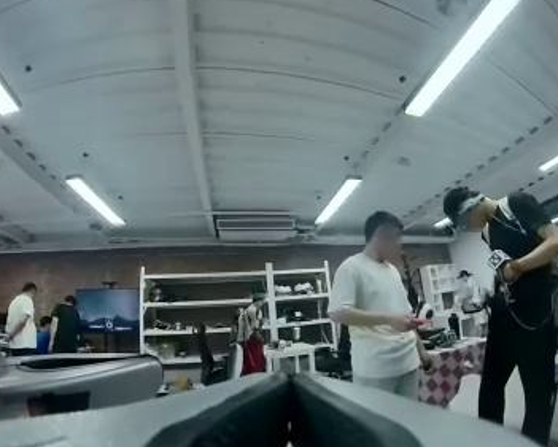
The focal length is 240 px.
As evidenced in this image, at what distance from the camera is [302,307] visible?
378.2 centimetres

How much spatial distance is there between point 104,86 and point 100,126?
47.7 cm

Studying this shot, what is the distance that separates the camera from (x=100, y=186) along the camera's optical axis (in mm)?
2736

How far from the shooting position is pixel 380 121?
2.197 metres

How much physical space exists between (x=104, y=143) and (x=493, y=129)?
4.236m

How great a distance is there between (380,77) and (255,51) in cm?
99.8

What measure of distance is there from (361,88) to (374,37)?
0.464 metres

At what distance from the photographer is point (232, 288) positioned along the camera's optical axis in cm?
374.7

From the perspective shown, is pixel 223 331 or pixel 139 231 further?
pixel 139 231

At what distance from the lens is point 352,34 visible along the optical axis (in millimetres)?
1402

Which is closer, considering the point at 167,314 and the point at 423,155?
the point at 423,155

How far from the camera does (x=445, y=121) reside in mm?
2128

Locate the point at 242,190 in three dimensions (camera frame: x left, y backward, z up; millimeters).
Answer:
(495, -3242, 456)

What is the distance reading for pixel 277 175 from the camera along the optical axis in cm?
300.9

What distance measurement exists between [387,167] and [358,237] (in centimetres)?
195.4

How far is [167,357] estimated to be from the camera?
9.488ft

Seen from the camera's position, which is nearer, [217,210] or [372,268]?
[372,268]

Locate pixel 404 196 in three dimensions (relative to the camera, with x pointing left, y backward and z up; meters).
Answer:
(-2.079, -3.693, 0.487)

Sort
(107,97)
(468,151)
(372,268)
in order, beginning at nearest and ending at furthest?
(372,268)
(107,97)
(468,151)

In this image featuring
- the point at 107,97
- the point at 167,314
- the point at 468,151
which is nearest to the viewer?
the point at 107,97

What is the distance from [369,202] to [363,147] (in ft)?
4.963

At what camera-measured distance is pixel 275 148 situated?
253.1 cm

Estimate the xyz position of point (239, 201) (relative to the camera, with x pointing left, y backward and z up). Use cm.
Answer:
(58.6, -352.7, 33.3)
